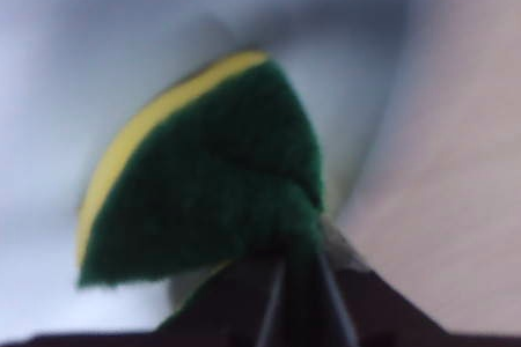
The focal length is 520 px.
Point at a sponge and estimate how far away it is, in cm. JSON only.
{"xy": [218, 182], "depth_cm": 16.2}
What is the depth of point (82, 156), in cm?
18.4
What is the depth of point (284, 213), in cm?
12.9
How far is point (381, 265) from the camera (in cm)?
26.6
